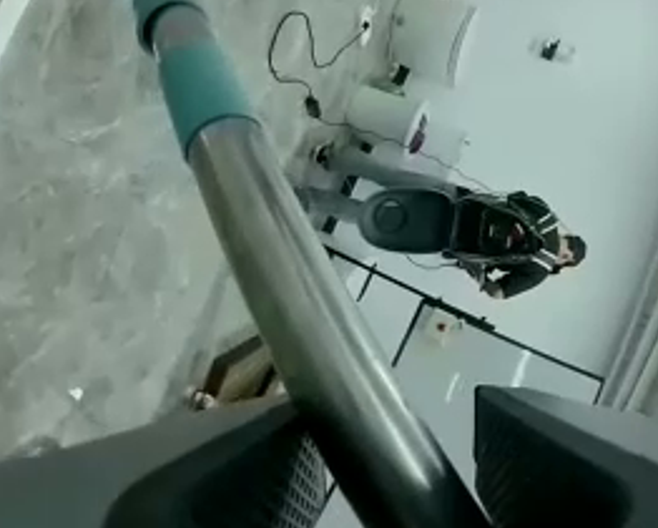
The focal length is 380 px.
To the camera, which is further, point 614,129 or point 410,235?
point 614,129

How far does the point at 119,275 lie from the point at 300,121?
99.9cm

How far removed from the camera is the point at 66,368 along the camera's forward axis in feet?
3.302

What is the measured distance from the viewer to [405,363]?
1518mm

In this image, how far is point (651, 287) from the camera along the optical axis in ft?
7.419

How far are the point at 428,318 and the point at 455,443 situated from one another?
1.752ft

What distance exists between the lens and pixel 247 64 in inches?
42.75

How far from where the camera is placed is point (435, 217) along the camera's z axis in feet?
5.828

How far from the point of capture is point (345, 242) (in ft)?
9.197

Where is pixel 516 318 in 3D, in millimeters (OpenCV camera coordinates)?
(1393, 439, 2641)

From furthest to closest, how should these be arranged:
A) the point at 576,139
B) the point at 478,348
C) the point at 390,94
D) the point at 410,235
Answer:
1. the point at 576,139
2. the point at 390,94
3. the point at 410,235
4. the point at 478,348

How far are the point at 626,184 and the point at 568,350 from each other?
1.393 meters

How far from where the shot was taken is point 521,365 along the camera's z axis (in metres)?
1.431

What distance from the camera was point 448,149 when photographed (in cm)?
229.8

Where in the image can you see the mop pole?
(262,227)

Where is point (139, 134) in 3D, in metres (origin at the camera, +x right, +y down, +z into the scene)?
(-0.469, -0.300, 0.863)

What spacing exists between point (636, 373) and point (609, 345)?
33.3cm

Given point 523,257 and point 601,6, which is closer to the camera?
point 523,257
